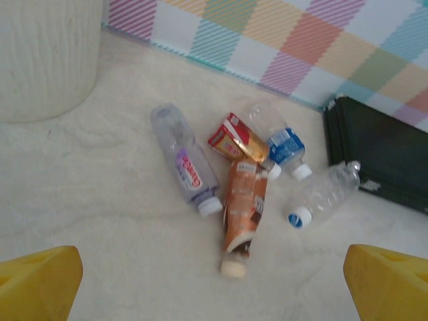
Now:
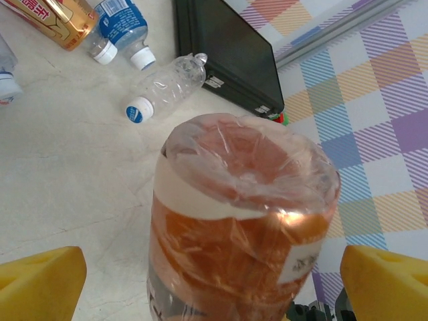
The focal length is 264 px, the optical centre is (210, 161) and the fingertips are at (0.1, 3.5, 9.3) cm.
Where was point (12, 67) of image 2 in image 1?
[217, 191]
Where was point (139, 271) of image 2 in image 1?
out of view
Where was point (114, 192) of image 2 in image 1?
[277, 289]
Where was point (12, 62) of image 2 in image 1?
[218, 188]
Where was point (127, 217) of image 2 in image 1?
[289, 314]
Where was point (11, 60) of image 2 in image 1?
[218, 187]
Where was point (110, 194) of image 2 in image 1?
[275, 290]
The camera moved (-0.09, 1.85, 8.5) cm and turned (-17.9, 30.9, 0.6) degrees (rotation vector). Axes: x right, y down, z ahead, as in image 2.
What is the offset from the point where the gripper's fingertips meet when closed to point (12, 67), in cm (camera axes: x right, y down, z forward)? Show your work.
Same point in image 1: (217, 191)
Lens distortion: too large to triangulate
Depth ~ 24.0 cm
Right of the camera ~ -18.3 cm
Down from the camera ~ -8.7 cm
Offset = (right, down, depth) - fingertips = (-18.3, -8.7, 24.0) - (0.1, 3.5, 9.3) = (-18.4, -12.2, 14.7) cm
Would closing now pinch that exact spot? no
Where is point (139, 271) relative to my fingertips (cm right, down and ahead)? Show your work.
Same point in image 1: out of view, so can't triangulate
Depth ~ 31.7 cm
Right of the camera = (x - centre x) * depth / focal length = (139 - 210) * 31.7 / 264 = -8.5 cm
Down from the camera = (y - centre y) * depth / focal length = (271 - 161) * 31.7 / 264 = 13.2 cm
Offset = (right, down, depth) - fingertips = (-8.5, 13.2, 31.7) - (0.1, 3.5, 9.3) = (-8.6, 9.7, 22.4) cm
Would closing now pinch that exact spot? no
